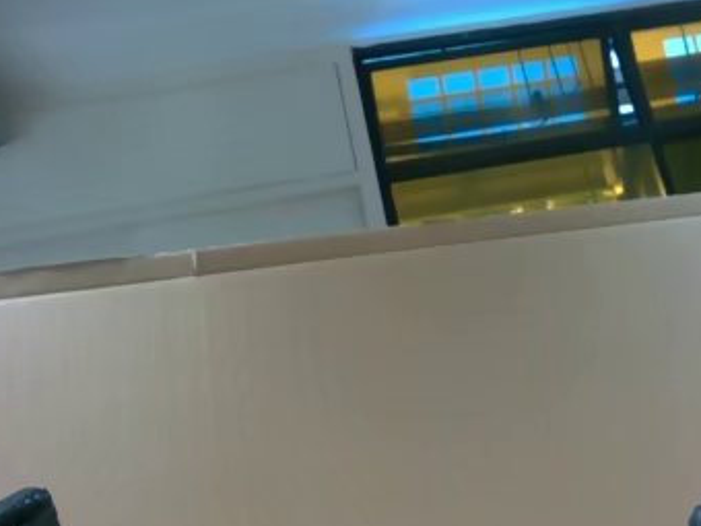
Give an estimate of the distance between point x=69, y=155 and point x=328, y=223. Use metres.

About 1.055 metres, straight-line.

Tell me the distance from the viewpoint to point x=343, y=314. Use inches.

The depth is 32.3 inches.

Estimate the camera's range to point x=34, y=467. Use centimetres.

About 74.5 centimetres.

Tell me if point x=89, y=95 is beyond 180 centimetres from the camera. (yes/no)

yes

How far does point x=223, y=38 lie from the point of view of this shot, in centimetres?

Point x=223, y=38 sits about 264.8 centimetres away.

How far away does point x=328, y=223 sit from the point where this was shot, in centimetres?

Approximately 256.9 centimetres.

